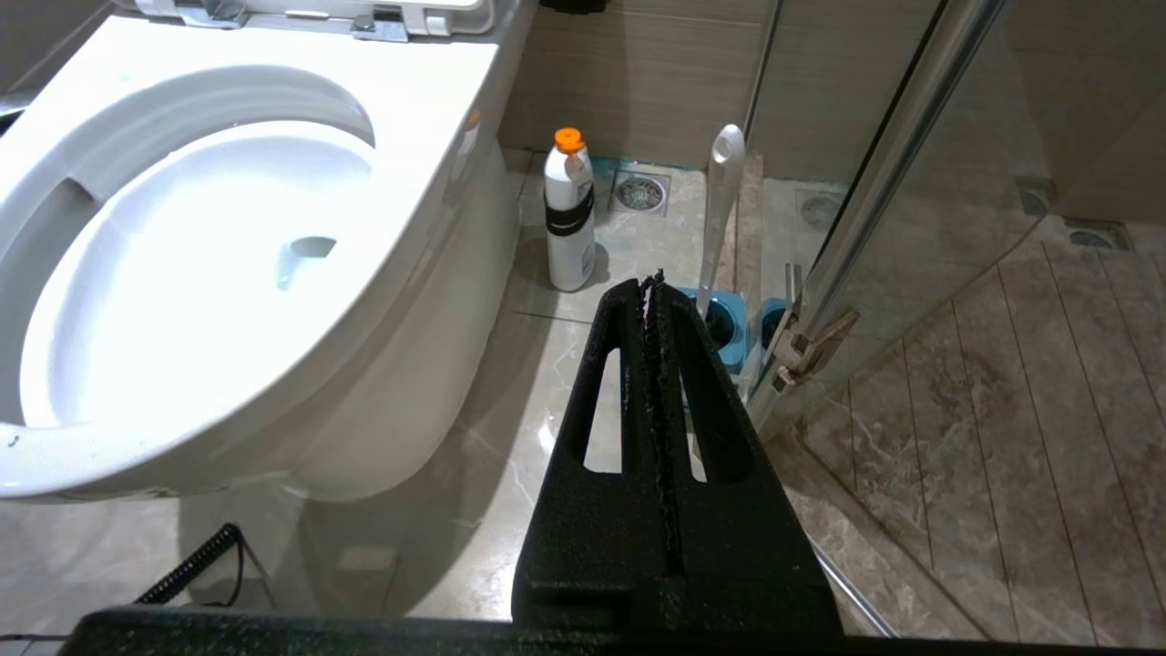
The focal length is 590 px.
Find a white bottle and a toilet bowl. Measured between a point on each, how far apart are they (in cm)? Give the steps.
White bottle: pixel (568, 174), depth: about 72.8 cm
Toilet bowl: pixel (260, 210), depth: about 64.7 cm
Difference across the image: about 34.5 cm
Depth difference = 72.8 - 64.7 = 8.1 cm
Distance = sqrt(difference across the image^2 + depth difference^2) = sqrt(34.5^2 + 8.1^2) = 35.4 cm
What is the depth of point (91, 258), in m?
0.525
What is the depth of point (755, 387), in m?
0.609
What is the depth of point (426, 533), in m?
0.720
